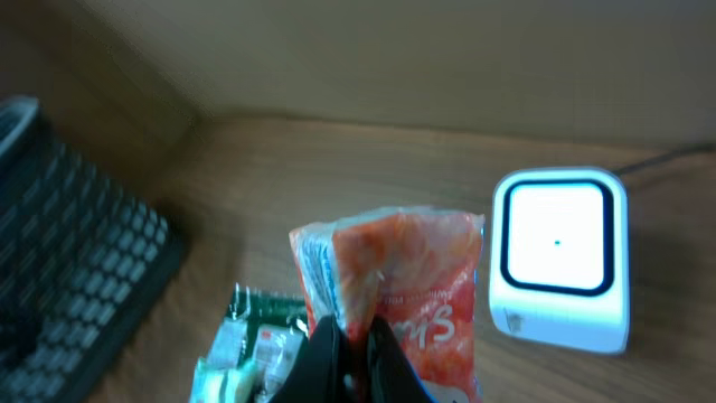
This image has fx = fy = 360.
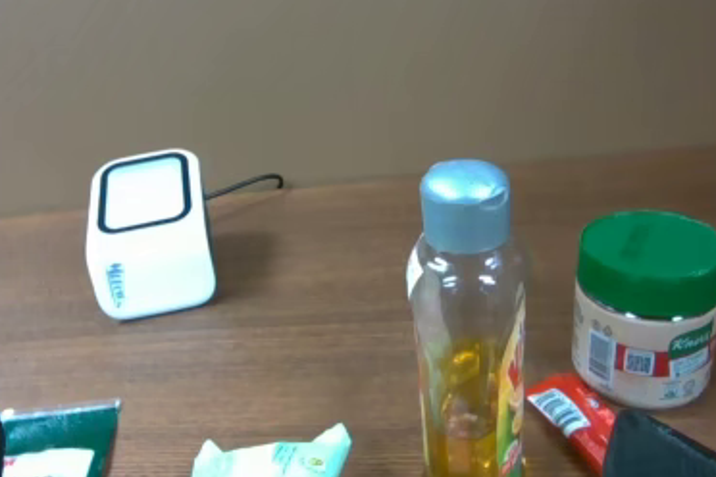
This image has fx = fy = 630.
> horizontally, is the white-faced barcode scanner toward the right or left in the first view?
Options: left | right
right
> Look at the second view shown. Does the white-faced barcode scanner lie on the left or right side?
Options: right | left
left
